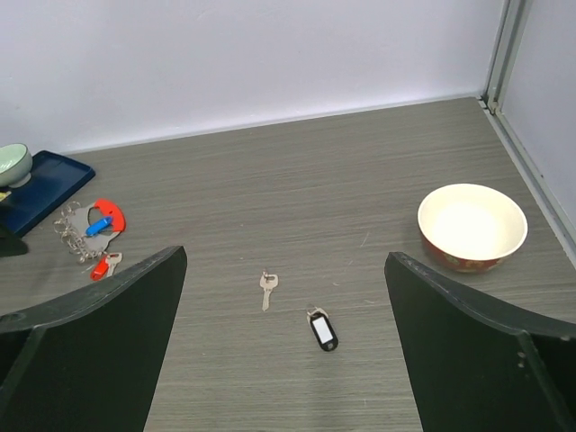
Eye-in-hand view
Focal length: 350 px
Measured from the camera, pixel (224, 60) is 66.0 centimeters away.
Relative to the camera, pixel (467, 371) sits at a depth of 8.2 centimeters.
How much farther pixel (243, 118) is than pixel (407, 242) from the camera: 27.5 centimeters.
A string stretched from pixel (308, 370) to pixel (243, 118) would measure 53.5 centimeters.
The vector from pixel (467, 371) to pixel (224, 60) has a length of 68.4 centimeters.
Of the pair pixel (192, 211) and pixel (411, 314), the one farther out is pixel (192, 211).
